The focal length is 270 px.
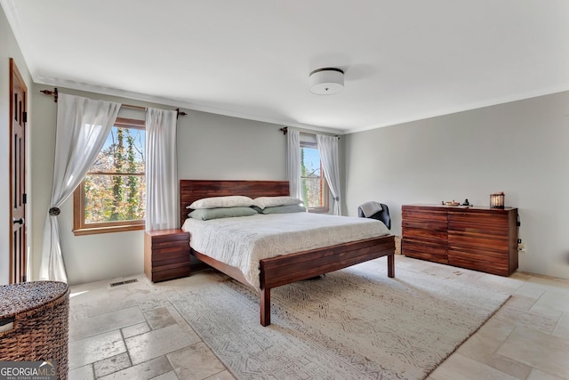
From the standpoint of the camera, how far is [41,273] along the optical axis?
3068 mm

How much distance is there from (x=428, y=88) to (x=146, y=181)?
3974 mm

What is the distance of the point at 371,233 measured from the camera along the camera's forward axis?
11.3 feet

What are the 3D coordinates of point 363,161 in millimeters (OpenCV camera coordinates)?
(1710, -618, 5934)

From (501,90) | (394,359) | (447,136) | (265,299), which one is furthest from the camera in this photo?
(447,136)

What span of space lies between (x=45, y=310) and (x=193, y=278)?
8.25ft

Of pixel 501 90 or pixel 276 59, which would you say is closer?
pixel 276 59

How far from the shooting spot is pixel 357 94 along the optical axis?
12.3 ft

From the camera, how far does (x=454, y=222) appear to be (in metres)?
4.07

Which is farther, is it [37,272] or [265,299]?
[37,272]

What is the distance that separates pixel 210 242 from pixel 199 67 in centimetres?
190

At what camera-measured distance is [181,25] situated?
2.14 meters

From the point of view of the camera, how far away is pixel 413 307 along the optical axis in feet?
8.93

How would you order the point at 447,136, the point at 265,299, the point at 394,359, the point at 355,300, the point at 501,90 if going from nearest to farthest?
the point at 394,359 → the point at 265,299 → the point at 355,300 → the point at 501,90 → the point at 447,136

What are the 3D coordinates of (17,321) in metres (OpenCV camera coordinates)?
(-1.06, 0.52, 1.08)

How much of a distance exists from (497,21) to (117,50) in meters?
3.20

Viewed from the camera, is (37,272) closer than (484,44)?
No

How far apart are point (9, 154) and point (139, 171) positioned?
1755mm

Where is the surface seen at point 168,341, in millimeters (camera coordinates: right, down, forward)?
(-910, 1186, 2143)

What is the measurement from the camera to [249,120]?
4859 mm

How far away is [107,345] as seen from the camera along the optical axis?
6.82 ft

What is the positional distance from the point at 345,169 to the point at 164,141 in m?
3.96

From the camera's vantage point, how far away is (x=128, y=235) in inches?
145
